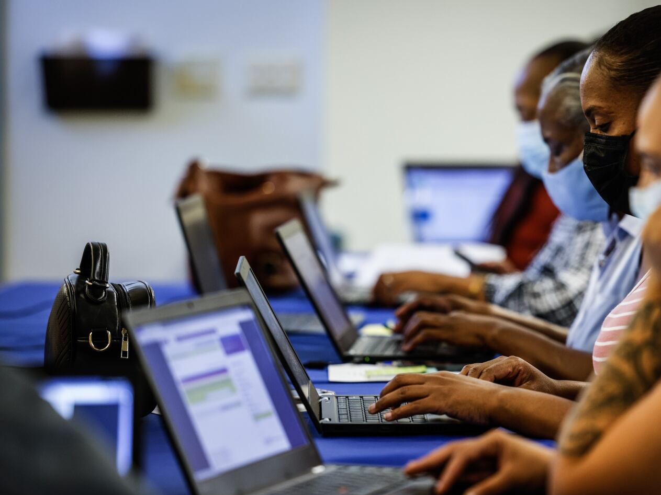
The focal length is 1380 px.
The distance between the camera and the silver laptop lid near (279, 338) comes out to 6 feet.
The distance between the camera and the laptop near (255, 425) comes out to 5 feet.
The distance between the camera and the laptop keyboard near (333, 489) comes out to 5 feet.
